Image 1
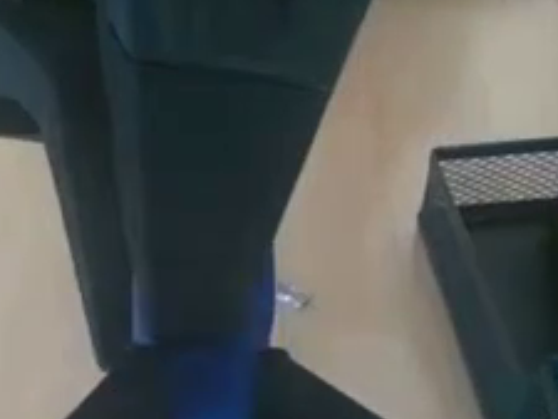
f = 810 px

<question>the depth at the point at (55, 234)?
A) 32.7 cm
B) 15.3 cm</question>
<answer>A</answer>
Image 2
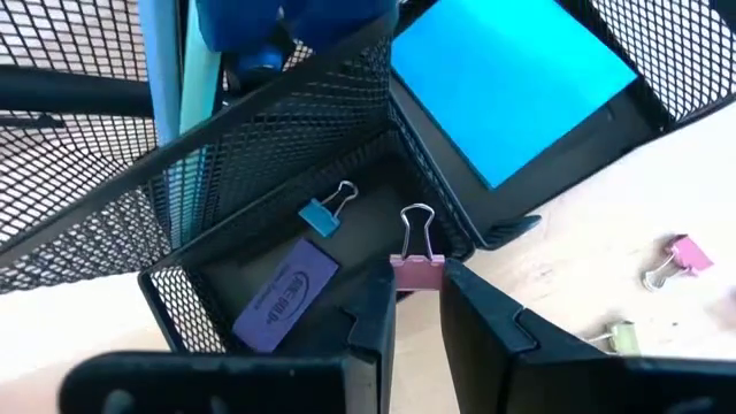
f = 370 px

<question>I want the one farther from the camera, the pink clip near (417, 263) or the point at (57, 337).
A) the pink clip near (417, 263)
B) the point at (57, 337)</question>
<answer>B</answer>
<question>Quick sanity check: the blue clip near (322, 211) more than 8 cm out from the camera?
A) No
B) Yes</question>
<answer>B</answer>
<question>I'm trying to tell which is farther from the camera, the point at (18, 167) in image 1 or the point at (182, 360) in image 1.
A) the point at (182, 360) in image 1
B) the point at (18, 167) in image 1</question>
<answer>B</answer>
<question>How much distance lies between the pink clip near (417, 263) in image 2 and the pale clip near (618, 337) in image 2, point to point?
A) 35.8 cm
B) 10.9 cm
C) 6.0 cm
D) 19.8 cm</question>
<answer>B</answer>
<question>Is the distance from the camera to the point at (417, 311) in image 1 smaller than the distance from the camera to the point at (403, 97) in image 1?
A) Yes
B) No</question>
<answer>A</answer>
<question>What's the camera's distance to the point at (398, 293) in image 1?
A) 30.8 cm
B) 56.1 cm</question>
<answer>A</answer>
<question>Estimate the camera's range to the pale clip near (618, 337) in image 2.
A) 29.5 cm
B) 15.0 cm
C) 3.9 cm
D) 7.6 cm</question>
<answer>B</answer>
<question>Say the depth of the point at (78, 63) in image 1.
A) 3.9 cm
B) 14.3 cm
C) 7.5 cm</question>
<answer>B</answer>
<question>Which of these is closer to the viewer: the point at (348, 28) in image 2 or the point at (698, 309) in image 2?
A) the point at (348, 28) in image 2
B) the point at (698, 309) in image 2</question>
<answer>A</answer>
